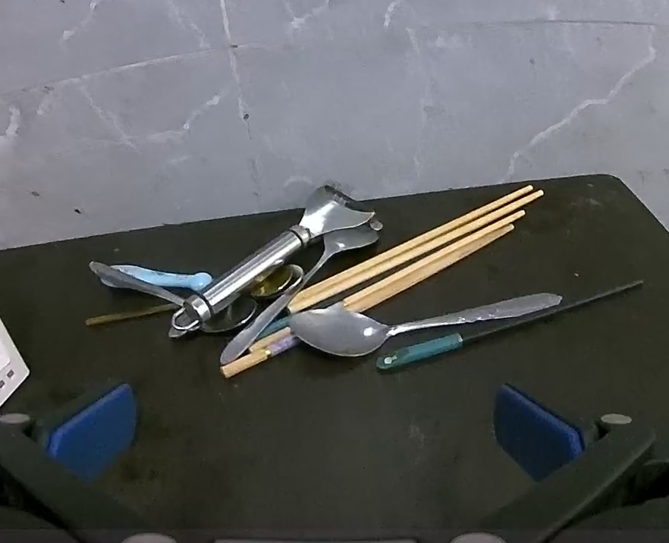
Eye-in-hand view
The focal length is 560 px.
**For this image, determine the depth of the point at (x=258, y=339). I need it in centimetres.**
Approx. 35 cm

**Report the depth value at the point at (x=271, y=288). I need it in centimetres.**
Approx. 37 cm

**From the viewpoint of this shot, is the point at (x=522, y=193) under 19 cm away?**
No

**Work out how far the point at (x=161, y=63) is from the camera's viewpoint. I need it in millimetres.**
Approx. 374 mm

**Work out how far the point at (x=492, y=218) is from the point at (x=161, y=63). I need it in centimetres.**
Approx. 27 cm

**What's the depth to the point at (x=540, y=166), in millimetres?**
Approx. 463 mm

